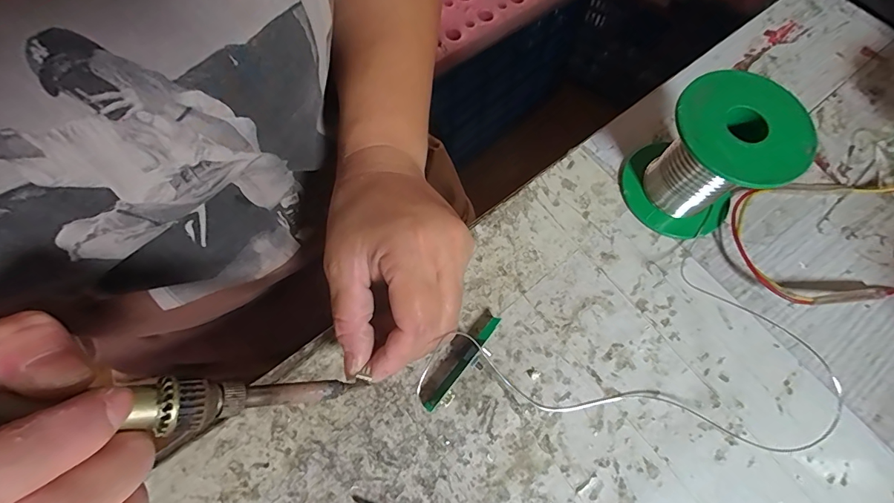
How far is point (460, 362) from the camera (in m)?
0.225
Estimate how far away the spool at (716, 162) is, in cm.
24.4
